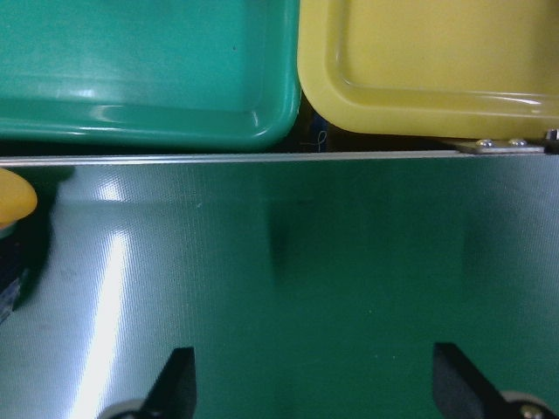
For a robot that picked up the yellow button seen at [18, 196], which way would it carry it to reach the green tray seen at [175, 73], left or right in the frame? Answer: Right.
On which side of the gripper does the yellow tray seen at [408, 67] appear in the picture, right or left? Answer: Right.
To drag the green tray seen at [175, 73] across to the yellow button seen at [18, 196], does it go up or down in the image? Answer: Down.
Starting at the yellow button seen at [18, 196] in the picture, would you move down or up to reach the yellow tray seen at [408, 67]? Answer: Up.
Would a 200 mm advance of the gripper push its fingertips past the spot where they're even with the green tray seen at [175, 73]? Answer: Yes.
